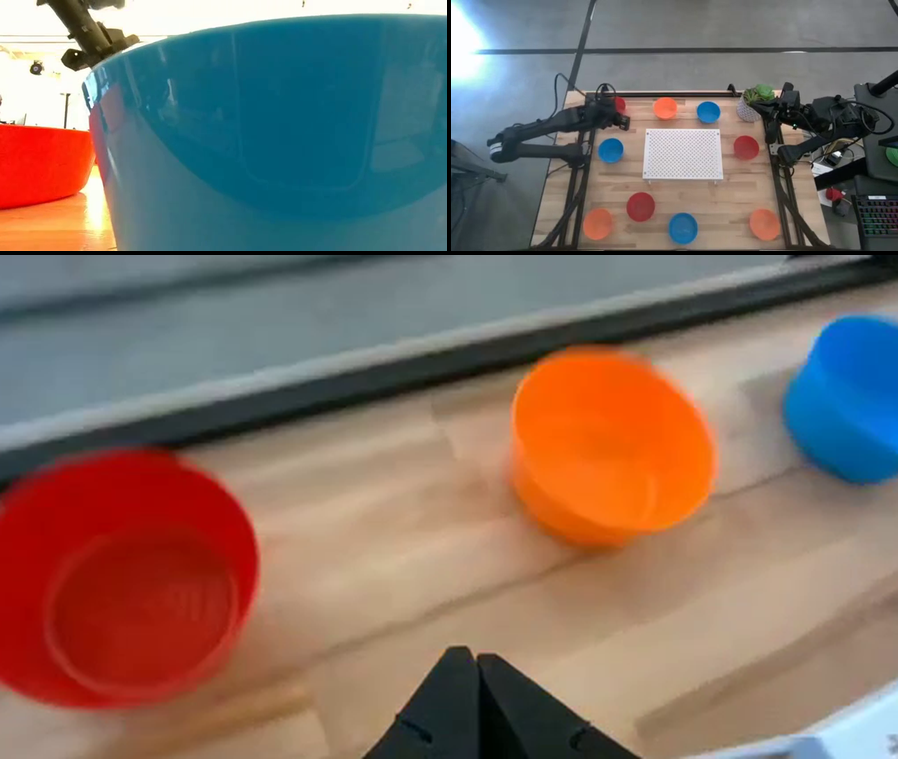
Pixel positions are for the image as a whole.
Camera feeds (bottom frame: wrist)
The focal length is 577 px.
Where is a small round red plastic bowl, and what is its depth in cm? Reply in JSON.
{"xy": [105, 578], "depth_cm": 28.0}
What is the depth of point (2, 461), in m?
0.290
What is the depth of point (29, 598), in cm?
25.8
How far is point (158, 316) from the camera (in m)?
1.408
